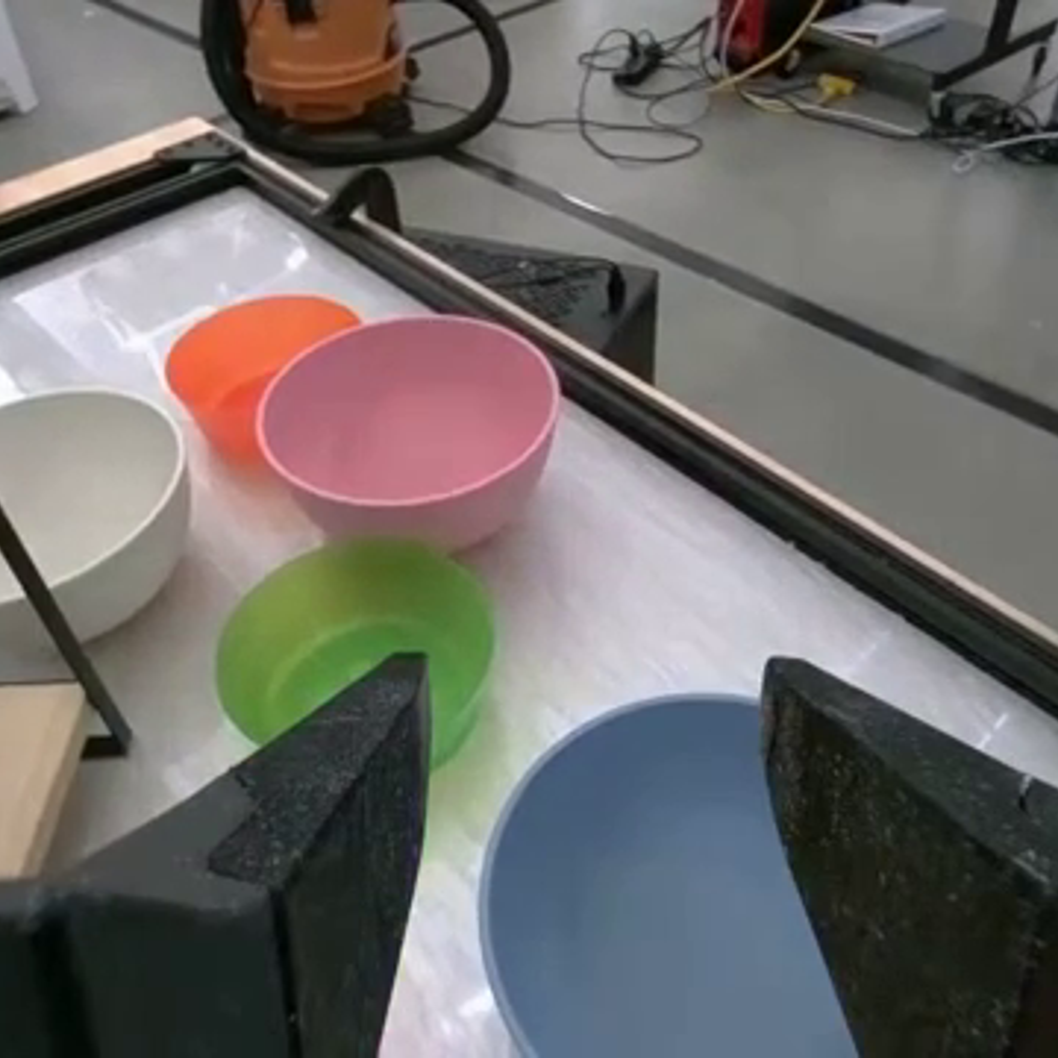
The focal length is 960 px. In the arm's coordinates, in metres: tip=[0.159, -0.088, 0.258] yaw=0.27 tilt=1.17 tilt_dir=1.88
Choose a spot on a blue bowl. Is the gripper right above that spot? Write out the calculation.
Blue bowl: pixel (662, 886)
Spot straight below the gripper: below the image
Offset right in the image ≈ 0.020 m
Offset up in the image ≈ 0.096 m
Image right, in the arm's axes = (cos(yaw), sin(yaw)) = (cos(0.27), sin(0.27)) = (0.964, 0.267)
Image up, in the arm's axes = (-sin(yaw), cos(yaw)) = (-0.267, 0.964)
Move = offset right · image right + offset up · image up = 0.020 · (0.964, 0.267) + 0.096 · (-0.267, 0.964) = (-0.006, 0.098) m
Target = tip + move = (0.159, -0.088) + (-0.006, 0.098) = (0.153, 0.010) m
Distance to move = √((-0.006)² + 0.098²) = 0.098 m
Lined up (within 0.02 m)? 0.098 ≥ 0.02, so no
